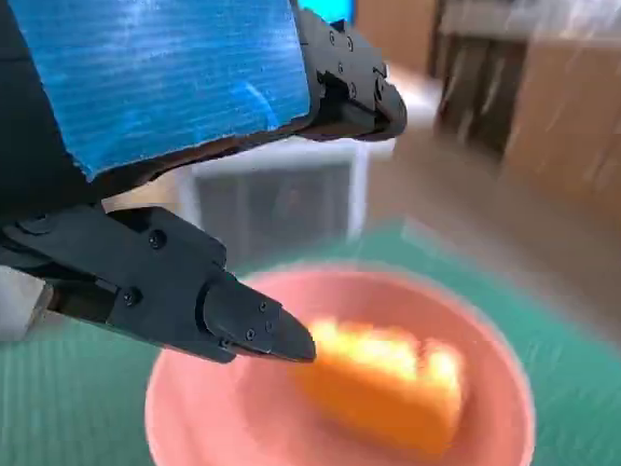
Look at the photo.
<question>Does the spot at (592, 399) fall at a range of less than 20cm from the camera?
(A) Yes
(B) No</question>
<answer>B</answer>
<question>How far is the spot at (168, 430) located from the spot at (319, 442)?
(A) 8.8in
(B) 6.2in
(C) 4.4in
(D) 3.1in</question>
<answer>C</answer>
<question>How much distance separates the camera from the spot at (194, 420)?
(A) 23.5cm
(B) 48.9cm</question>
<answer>A</answer>
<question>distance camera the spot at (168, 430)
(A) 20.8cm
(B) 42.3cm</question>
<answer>A</answer>
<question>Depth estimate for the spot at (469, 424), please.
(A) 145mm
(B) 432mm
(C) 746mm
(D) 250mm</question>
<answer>D</answer>
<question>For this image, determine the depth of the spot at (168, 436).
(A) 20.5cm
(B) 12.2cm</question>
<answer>A</answer>
